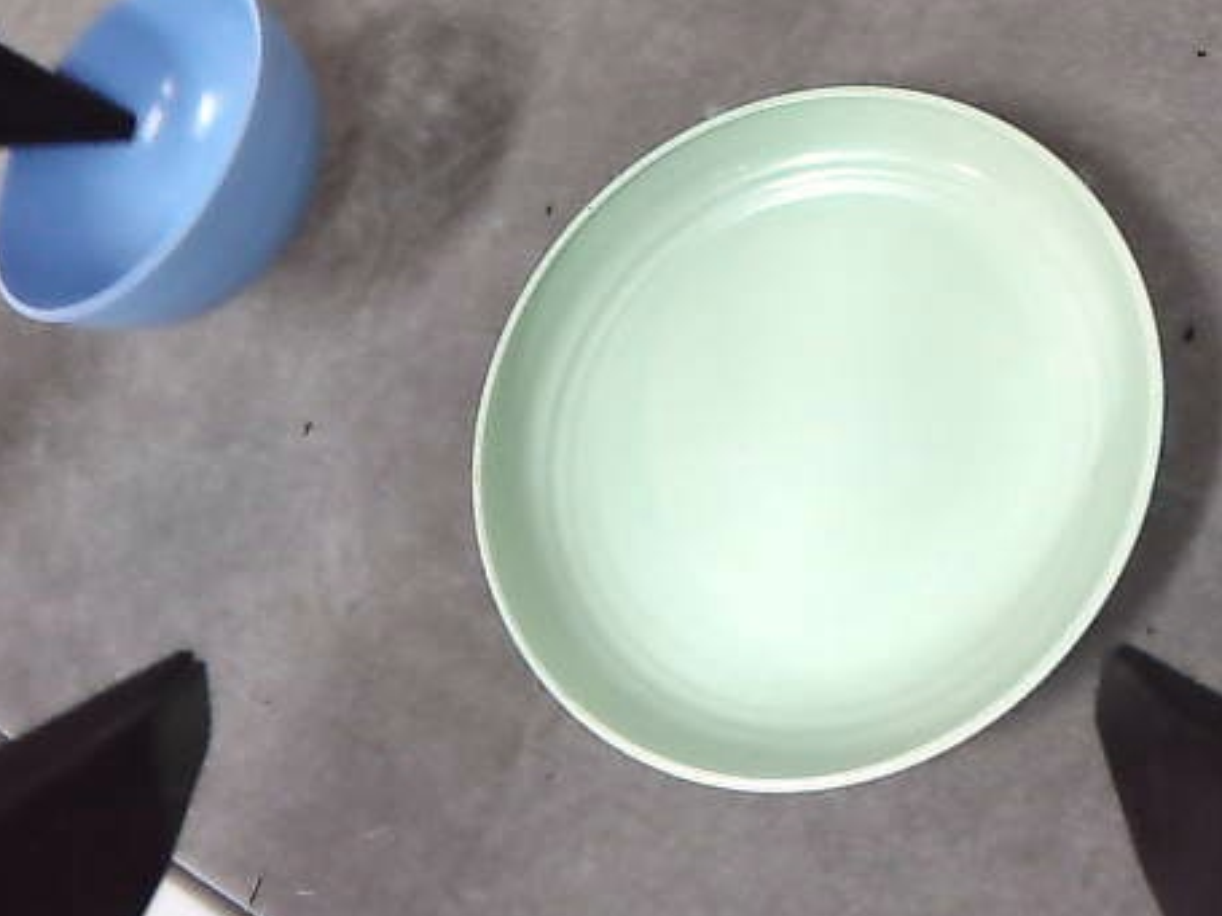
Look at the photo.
### Which side border of the image, right or left, has more space between it and the blue bowl located at <114, 240>?
right

### If the image were flipped top to bottom before planning, on which side, right or left, would the blue bowl located at <114, 240> appear?
left

